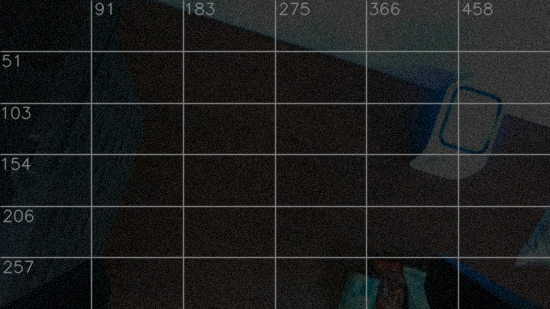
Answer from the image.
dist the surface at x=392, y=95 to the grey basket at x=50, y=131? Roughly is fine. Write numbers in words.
forty-eight centimetres
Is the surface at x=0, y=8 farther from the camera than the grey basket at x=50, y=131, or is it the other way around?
the surface at x=0, y=8
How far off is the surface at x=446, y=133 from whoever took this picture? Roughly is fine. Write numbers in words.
forty-five centimetres
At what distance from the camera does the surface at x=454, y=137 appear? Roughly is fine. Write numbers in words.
forty-five centimetres
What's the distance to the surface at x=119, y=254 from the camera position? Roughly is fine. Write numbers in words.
forty-two centimetres
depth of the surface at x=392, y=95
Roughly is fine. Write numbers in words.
fifty-three centimetres
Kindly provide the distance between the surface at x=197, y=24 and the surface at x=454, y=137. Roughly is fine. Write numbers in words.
forty-two centimetres
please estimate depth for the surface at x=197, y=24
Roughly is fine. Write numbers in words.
fifty-two centimetres
